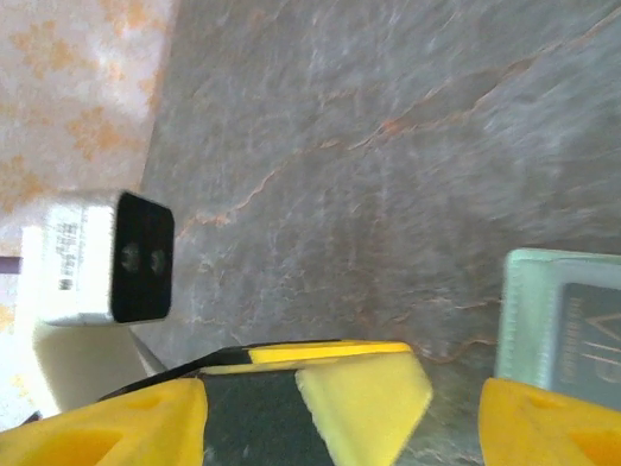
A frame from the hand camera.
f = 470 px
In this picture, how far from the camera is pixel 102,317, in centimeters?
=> 14.1
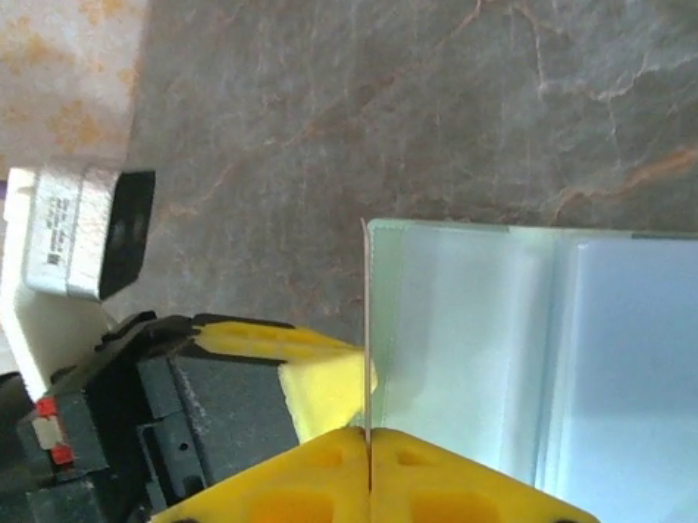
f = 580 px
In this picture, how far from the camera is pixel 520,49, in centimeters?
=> 20.8
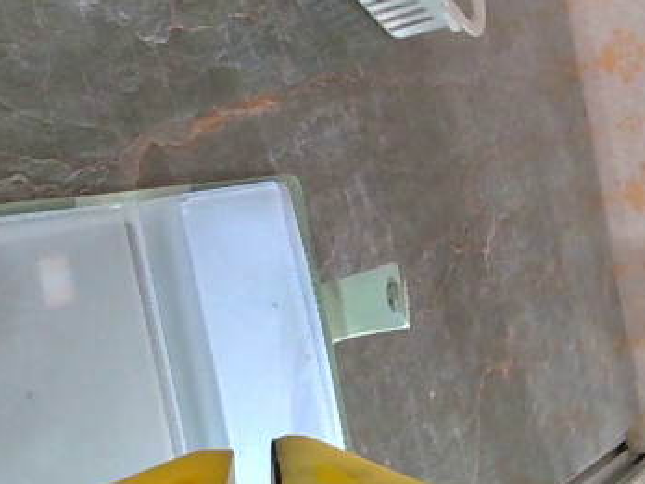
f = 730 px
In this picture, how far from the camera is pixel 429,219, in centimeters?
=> 36.3
